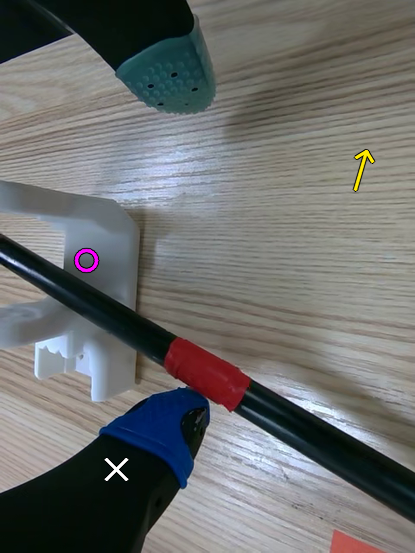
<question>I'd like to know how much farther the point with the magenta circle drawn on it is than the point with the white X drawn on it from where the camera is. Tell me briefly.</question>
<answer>Just about 6.7 cm.</answer>
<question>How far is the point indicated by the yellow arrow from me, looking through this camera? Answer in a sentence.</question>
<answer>It's about 10.5 cm away.</answer>
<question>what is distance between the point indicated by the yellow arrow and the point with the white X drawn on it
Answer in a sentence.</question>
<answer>It's about 11.4 cm.</answer>
